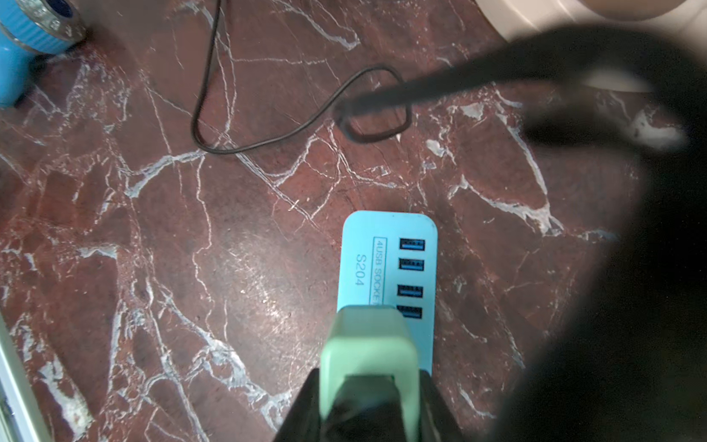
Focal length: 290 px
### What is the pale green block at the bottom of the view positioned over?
It is over the lower part of a light-blue strip with USB ports.

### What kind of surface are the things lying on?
They are on a glossy, reddish-brown surface with white marble-like veins.

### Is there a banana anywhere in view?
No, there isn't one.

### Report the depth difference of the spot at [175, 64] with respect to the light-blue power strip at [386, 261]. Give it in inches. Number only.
3

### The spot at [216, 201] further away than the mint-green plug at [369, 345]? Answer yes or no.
yes

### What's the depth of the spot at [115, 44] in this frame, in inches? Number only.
9

